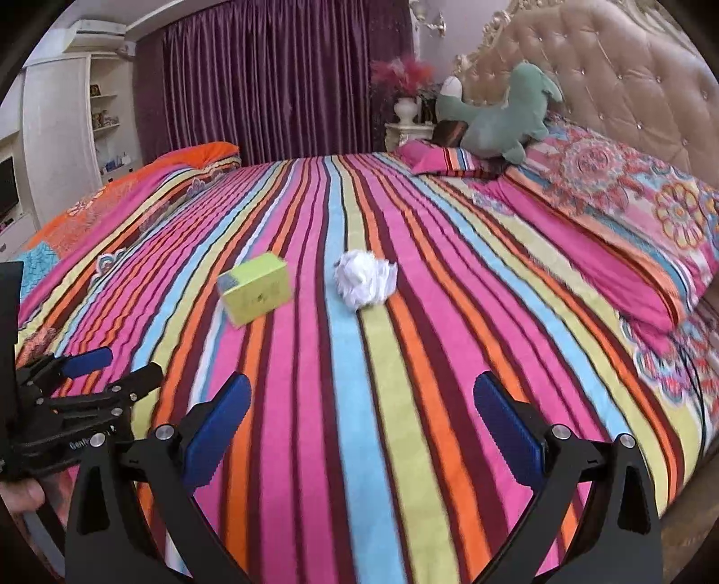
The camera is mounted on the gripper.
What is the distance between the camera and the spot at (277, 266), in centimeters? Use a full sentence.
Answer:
The spot at (277, 266) lies at roughly 30.6 cm from the camera.
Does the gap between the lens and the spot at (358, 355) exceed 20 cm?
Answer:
Yep.
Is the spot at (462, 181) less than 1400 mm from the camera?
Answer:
Yep.
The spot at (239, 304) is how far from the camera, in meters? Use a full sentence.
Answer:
The range from the camera to the spot at (239, 304) is 0.288 m.
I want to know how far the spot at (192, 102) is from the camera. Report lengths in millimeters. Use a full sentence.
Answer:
The spot at (192, 102) lies at roughly 2107 mm from the camera.
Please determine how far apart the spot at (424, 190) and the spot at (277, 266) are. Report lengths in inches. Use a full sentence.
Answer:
distance from the spot at (424, 190) to the spot at (277, 266) is roughly 21.4 in
